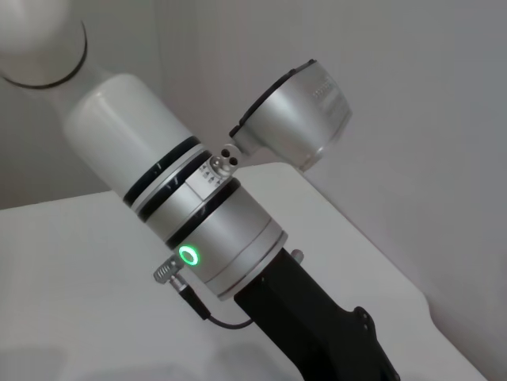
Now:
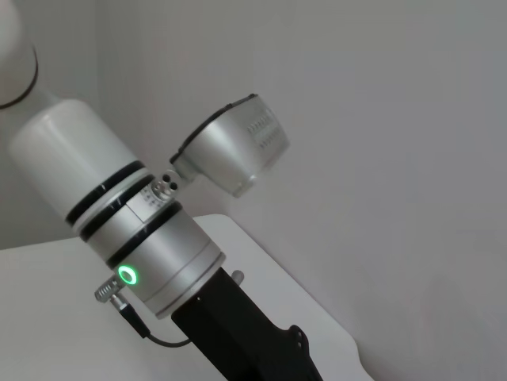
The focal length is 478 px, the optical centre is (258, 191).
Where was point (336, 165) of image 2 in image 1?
[404, 116]
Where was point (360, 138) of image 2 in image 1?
[433, 86]
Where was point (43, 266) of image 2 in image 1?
[107, 217]
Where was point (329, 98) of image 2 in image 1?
[398, 40]
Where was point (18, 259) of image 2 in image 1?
[83, 210]
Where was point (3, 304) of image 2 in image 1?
[71, 254]
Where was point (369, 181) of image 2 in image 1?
[442, 133]
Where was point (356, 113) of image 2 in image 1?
[430, 58]
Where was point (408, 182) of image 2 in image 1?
[487, 135]
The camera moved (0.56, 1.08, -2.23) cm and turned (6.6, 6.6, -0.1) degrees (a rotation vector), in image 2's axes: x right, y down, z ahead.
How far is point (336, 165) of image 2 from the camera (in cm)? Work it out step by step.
In image 1: (404, 116)
Lens distortion: small
Corrected for the turn = (404, 116) rotated by (-6.6, -6.6, 0.1) degrees = (344, 173)
Parallax in x = 344 - 336 = 8 px, too small to triangulate
Depth ≈ 59.3 cm
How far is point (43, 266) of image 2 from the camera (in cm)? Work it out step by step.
In image 1: (107, 217)
Lens distortion: small
Corrected for the turn = (107, 217) rotated by (-6.6, -6.6, 0.1) degrees = (41, 275)
Parallax in y = 275 - 266 = 9 px, too small to triangulate
Depth ≈ 69.9 cm
